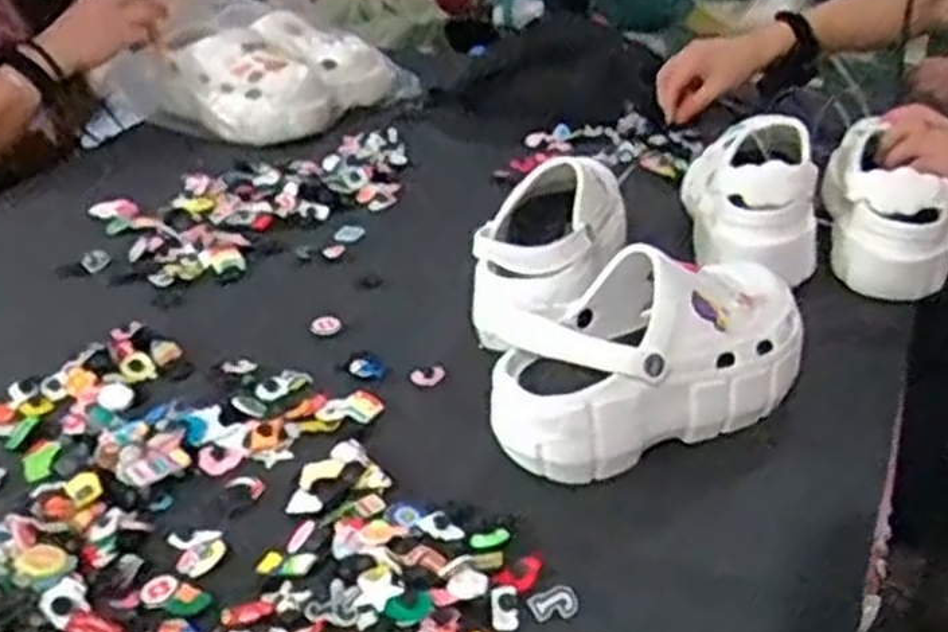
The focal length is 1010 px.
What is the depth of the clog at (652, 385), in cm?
71.0
